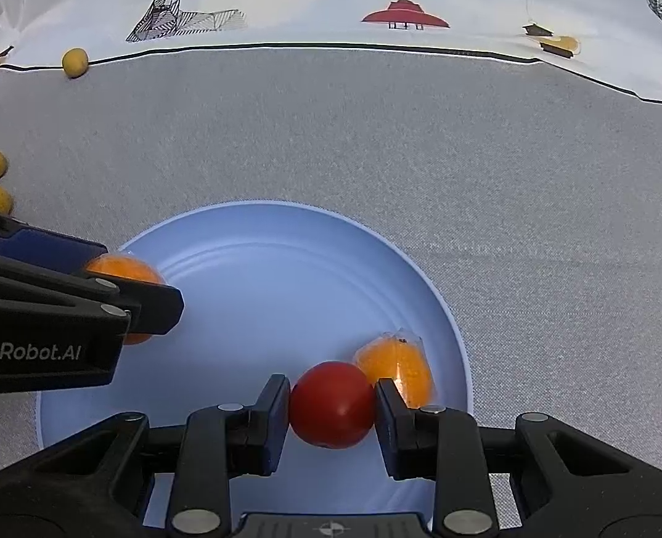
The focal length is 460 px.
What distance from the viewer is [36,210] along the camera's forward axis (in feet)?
0.90

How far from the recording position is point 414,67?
344 millimetres

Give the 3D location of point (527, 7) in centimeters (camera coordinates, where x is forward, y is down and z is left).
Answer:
(40.3, -28.2, -20.9)

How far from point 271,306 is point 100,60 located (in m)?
0.32

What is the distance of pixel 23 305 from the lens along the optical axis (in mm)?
77

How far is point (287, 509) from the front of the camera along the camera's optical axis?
17.9 cm

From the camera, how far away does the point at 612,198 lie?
10.85 inches

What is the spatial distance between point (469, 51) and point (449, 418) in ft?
1.16

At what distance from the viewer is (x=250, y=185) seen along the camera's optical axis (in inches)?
11.11

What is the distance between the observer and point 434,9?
39.7 cm

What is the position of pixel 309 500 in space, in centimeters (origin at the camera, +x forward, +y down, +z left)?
(18.1, 9.9, 1.0)

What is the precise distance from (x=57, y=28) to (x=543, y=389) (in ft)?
1.89

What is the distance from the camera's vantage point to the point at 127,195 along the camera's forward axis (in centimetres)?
28.1

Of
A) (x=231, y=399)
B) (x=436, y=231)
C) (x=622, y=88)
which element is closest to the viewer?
(x=231, y=399)

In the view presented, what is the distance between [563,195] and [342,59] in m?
0.20

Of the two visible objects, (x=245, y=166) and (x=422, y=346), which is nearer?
(x=422, y=346)

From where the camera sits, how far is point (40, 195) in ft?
0.93

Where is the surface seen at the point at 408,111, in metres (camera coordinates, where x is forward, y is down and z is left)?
(0.315, -0.113, -0.055)

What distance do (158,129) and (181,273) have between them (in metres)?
0.14

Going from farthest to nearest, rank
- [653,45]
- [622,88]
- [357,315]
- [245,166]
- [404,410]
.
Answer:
[653,45]
[622,88]
[245,166]
[357,315]
[404,410]

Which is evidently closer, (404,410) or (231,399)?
(404,410)

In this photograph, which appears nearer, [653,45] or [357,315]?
[357,315]

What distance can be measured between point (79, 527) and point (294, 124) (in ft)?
0.96
